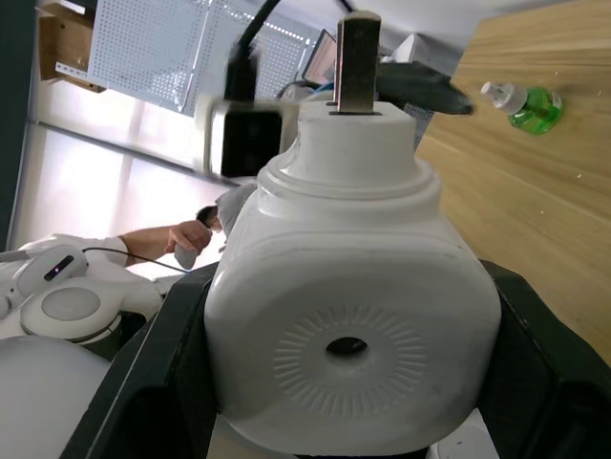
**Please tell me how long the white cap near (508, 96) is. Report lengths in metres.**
0.046 m

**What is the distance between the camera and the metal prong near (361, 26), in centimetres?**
6.8 cm

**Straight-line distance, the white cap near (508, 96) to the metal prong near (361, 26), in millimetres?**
399 mm

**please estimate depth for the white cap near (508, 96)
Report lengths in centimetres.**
39.3 cm

